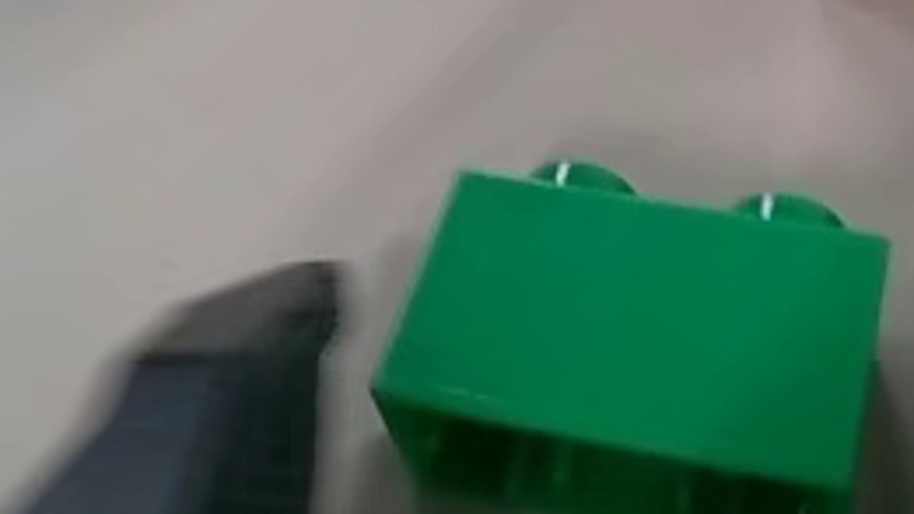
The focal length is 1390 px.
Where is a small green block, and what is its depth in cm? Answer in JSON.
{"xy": [635, 368], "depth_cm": 9.1}
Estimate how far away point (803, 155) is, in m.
0.117
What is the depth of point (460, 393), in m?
0.091
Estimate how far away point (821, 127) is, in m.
0.119
